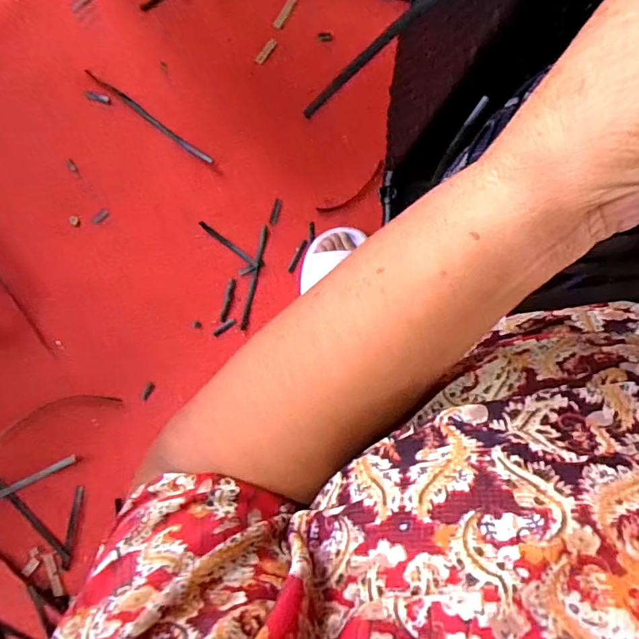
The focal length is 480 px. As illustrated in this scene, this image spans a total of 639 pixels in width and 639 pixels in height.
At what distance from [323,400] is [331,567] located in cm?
6.2

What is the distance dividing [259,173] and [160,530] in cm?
62.5

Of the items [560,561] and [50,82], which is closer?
[560,561]

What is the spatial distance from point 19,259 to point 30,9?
1.240 feet

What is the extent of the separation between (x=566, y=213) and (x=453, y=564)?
11.6 centimetres

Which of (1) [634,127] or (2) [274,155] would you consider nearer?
(1) [634,127]

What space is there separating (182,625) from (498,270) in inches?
6.15

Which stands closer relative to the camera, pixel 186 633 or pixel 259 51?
pixel 186 633

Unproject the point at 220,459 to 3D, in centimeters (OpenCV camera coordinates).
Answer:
(-4.5, 6.3, 21.4)

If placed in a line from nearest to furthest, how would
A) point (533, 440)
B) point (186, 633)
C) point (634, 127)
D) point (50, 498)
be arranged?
point (634, 127) → point (186, 633) → point (533, 440) → point (50, 498)

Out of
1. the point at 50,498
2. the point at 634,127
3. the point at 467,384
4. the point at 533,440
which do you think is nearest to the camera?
the point at 634,127

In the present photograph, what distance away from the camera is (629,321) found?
0.284m

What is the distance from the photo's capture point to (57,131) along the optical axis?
72.6 centimetres

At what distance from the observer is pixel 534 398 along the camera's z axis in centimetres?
19.8

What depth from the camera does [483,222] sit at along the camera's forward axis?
15.5 cm

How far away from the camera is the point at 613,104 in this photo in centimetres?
12.8

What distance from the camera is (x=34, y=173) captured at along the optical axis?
0.723 m

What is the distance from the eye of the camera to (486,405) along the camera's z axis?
0.651 ft

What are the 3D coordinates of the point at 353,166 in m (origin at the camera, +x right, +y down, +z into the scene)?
(0.054, -0.241, 0.748)

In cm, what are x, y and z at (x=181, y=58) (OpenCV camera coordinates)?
(-21.5, -40.8, 74.3)

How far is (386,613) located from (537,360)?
0.436 ft

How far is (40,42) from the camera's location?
719 mm

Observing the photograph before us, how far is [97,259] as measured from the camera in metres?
0.720
